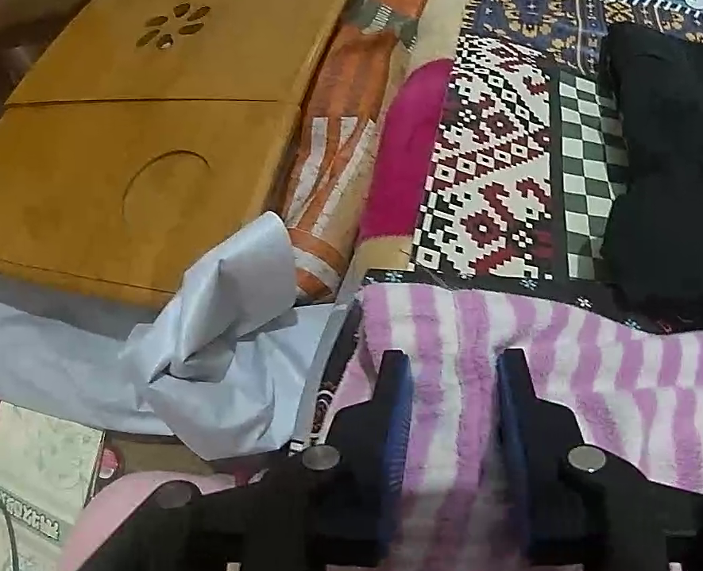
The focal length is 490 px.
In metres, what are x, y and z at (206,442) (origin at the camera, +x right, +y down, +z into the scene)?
(-0.080, 0.084, 0.245)

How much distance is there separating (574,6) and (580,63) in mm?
80

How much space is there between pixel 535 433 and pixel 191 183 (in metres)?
0.276

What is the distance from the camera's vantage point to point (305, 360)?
27.8cm

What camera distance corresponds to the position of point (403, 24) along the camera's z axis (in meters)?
0.506

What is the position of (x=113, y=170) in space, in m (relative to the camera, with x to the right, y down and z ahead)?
(-0.178, -0.078, 0.319)

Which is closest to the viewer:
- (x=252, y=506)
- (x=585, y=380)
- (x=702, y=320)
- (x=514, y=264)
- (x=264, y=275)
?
(x=252, y=506)

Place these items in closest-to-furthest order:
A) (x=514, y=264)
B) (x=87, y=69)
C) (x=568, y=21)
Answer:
1. (x=514, y=264)
2. (x=568, y=21)
3. (x=87, y=69)

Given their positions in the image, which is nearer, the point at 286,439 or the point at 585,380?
the point at 585,380

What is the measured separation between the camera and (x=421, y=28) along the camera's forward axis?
14.08 inches

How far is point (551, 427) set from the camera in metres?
0.085

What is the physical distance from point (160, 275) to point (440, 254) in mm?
169

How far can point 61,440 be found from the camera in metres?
0.325

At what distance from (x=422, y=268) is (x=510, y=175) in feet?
0.272

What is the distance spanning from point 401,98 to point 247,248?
0.136 meters

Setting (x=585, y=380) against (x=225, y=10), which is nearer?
(x=585, y=380)

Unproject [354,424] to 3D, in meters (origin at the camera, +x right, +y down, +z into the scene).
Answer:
(0.000, 0.027, 0.092)

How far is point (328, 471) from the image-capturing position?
0.258 ft

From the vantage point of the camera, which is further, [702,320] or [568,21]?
[568,21]

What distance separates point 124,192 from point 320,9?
0.233m

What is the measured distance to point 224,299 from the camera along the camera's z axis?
0.750ft

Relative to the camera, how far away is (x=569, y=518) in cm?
6.4

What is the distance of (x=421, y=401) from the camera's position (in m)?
0.108
